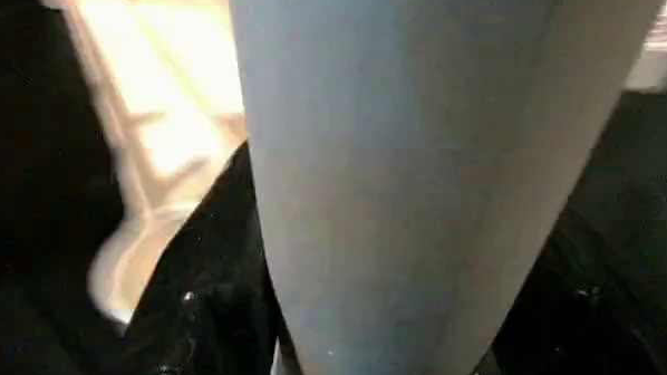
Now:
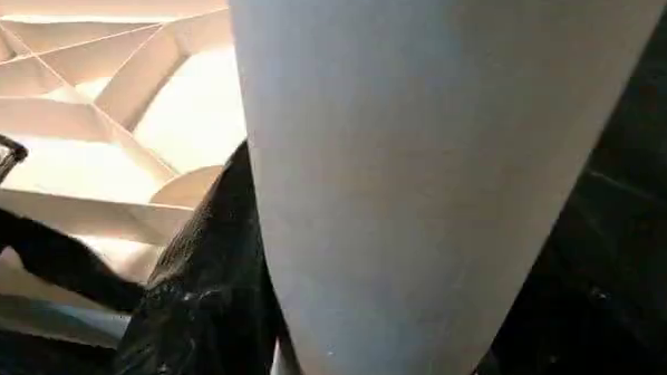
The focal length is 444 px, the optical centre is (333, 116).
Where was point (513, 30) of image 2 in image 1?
out of view
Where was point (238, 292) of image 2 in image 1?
on the gripper
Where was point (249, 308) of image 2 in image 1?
on the gripper
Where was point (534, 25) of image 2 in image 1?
out of view
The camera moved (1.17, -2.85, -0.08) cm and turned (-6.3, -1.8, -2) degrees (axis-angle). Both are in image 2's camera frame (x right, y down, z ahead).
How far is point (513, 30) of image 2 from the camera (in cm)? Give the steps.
Same point in image 1: out of view, so can't triangulate
Depth ≈ 4.2 cm
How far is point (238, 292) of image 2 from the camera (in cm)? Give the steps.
Same point in image 1: it moves with the camera, so can't triangulate
Depth ≈ 6.3 cm
